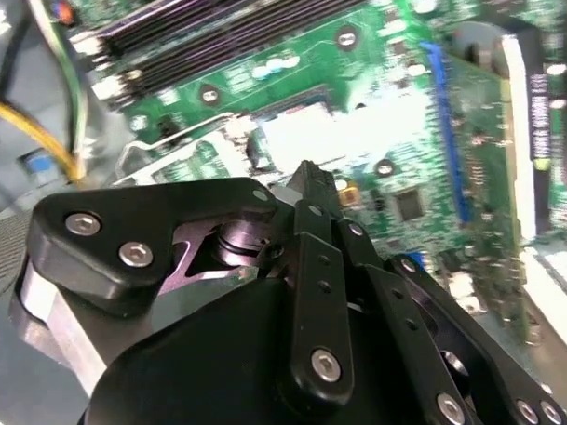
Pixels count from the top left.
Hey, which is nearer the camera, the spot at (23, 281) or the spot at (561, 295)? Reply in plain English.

Should be the spot at (23, 281).

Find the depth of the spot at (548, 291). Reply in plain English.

21.1 cm or so.

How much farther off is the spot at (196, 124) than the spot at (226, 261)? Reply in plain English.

About 9.0 cm further away.

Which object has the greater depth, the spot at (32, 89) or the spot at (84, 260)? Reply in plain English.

It would be the spot at (32, 89).

